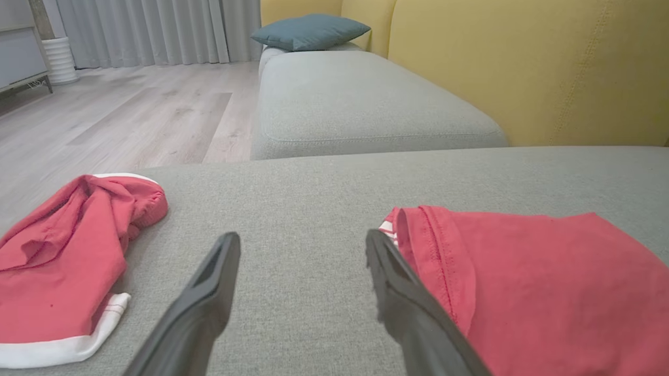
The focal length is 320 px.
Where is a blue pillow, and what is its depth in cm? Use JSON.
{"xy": [317, 31], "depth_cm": 159.0}
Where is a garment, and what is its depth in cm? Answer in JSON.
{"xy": [37, 310], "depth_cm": 24.4}
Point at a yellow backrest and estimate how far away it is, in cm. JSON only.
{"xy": [573, 46], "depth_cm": 56.9}
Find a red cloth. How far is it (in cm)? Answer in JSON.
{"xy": [590, 330], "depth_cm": 19.0}
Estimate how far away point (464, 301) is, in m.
0.186
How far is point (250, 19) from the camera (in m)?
3.334
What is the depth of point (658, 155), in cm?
47.1
